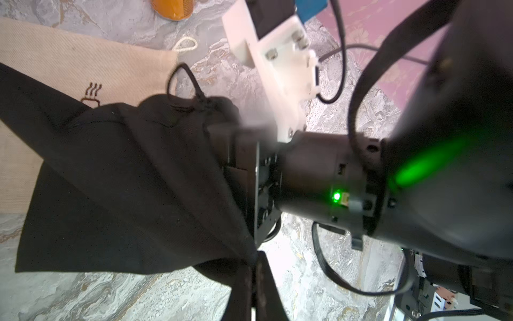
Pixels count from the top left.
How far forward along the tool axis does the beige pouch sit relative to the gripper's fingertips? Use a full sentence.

The fingertips would draw level with the beige pouch after a forward move of 195 millimeters.

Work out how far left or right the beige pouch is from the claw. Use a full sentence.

To line the gripper up with the beige pouch, it needs to move 198 millimeters left.

